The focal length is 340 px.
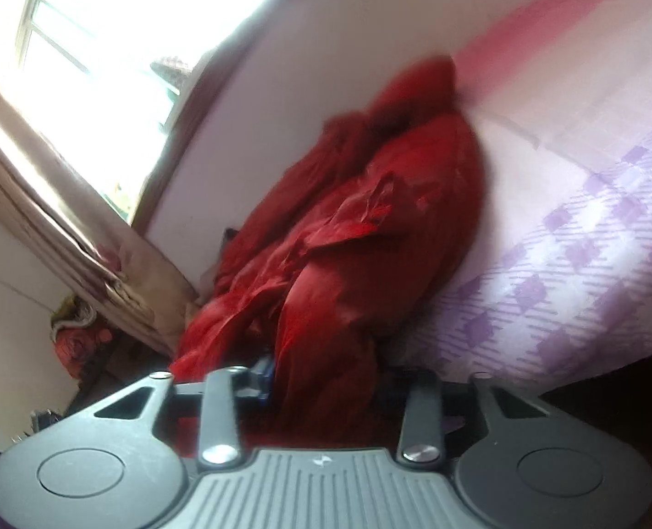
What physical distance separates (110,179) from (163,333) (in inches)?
25.66

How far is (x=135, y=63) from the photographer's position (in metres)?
0.764

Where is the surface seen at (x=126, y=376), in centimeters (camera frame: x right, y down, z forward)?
(-82.3, 45.4, 117.8)

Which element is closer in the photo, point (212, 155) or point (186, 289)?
point (212, 155)

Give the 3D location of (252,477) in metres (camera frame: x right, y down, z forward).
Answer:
(-0.012, 0.036, 0.048)

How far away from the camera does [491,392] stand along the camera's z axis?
0.075 meters

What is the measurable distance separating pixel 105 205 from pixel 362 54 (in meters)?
0.994

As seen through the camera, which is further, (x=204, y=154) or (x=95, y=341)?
(x=95, y=341)

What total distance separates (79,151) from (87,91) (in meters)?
0.257

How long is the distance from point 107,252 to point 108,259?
28 millimetres

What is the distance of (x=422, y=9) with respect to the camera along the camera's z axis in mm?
427

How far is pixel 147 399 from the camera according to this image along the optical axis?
73mm

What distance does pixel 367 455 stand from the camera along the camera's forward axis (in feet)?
0.183

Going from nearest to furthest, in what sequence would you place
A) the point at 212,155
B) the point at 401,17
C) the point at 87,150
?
the point at 401,17, the point at 212,155, the point at 87,150

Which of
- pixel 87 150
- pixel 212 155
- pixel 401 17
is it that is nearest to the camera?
pixel 401 17

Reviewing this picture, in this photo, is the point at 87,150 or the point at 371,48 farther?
the point at 87,150

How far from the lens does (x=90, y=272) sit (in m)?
1.014

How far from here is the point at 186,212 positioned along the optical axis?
926 millimetres

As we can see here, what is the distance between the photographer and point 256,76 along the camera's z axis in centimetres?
61.3

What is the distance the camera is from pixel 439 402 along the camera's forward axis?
0.074 metres

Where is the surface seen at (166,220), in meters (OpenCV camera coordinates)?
(-0.495, -0.141, 0.977)

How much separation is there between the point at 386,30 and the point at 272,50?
225mm

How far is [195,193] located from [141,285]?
475mm
